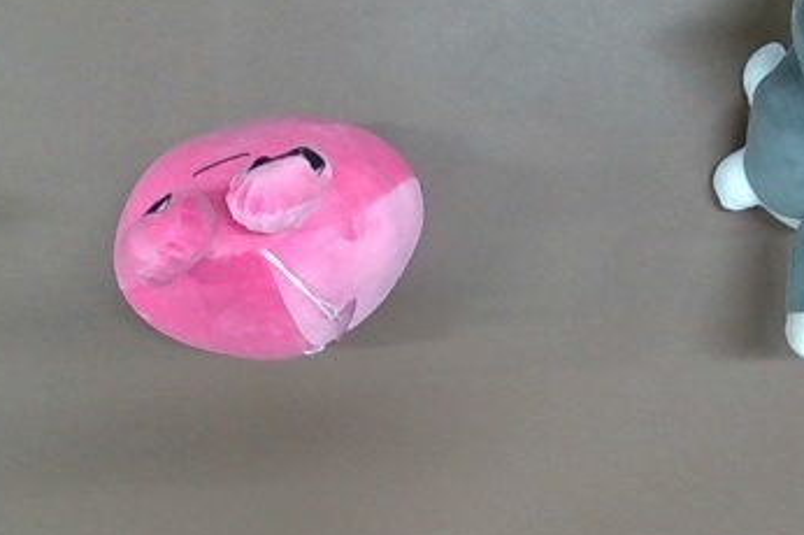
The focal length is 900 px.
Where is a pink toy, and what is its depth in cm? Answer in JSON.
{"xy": [266, 233], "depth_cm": 47.8}
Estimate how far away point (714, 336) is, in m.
0.641
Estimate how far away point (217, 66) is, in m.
0.615
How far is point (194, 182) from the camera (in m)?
0.495
